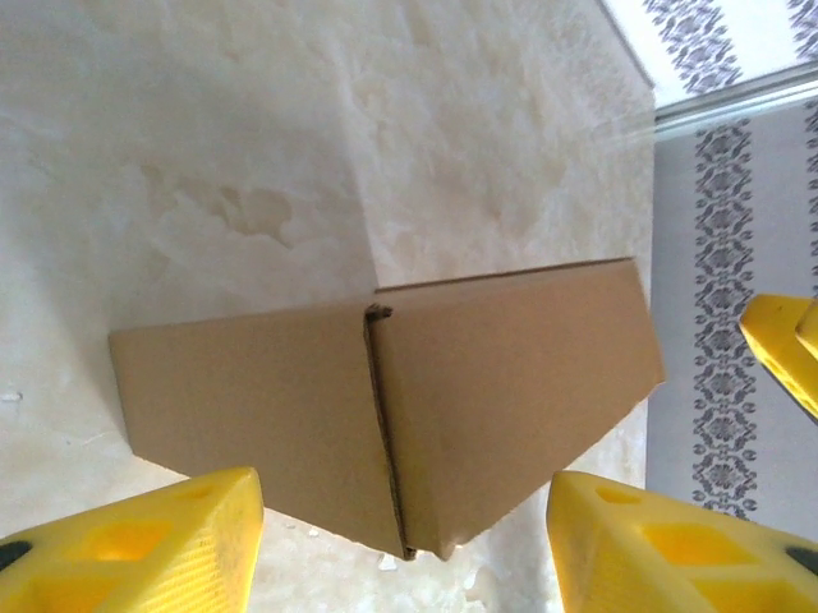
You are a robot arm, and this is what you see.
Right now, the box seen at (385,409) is 1.7 centimeters from the gripper tips.
